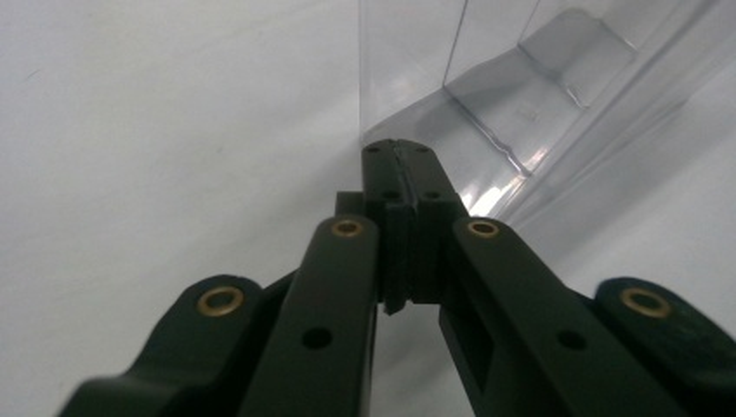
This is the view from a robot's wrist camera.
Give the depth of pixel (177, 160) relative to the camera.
Depth: 13.1cm.
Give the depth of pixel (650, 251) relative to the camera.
Depth: 12.1cm.
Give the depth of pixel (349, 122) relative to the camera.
Depth: 14.0cm.
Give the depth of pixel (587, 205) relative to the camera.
Depth: 12.8cm.
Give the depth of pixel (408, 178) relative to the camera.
Depth: 9.8cm.
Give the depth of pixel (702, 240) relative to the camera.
Depth: 12.3cm.
